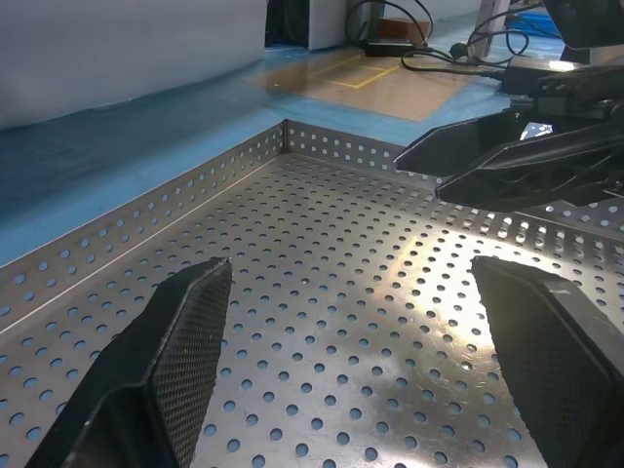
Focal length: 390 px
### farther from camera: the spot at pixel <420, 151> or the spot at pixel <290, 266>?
the spot at pixel <290, 266>

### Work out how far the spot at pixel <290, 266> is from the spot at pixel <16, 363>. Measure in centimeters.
17.7 centimeters

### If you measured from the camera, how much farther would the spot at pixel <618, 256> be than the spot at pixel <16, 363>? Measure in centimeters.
8.5 centimeters

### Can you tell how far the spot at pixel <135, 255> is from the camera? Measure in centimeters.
29.6 centimeters

